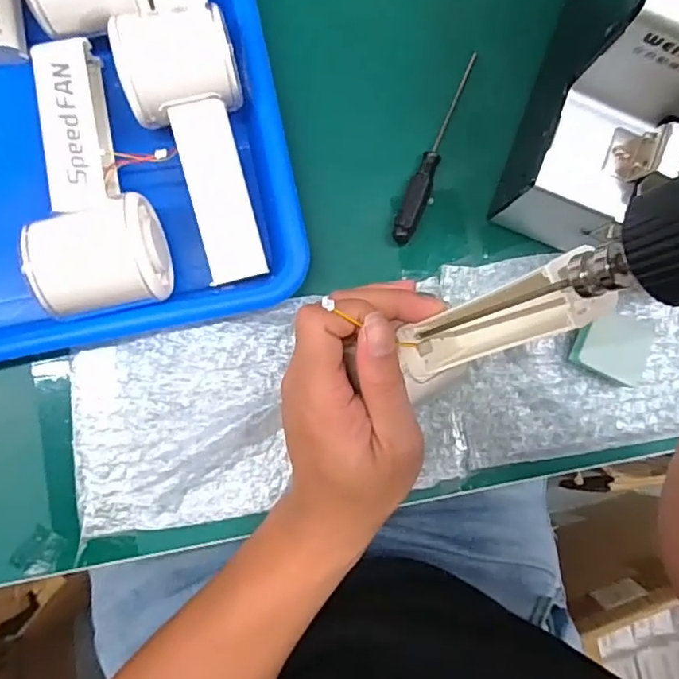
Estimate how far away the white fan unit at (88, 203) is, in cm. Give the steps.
Edge pixels: (62, 39), (104, 308)
Actual size across the view ≈ 14.9 cm
Size in the image = √((104 - 62)² + (308 - 39)²) = 272 px
Focal length ≈ 570 px
Distance from the camera = focal length × actual size / size in the image = 570 × 14.9 / 272 = 31.2 cm
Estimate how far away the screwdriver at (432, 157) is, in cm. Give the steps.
Edge pixels: (475, 52), (398, 244)
Actual size across the view ≈ 13.0 cm
Size in the image = √((475 - 398)² + (244 - 52)²) = 207 px
Distance from the camera = focal length × actual size / size in the image = 570 × 13.0 / 207 = 35.8 cm
